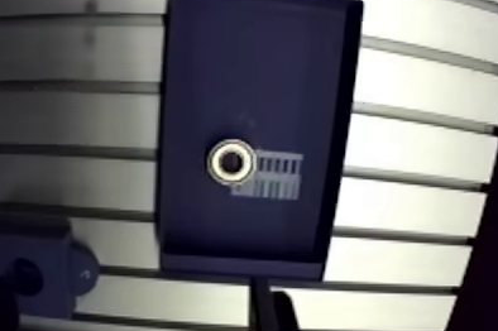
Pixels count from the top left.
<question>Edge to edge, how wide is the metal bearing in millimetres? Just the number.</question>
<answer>34</answer>
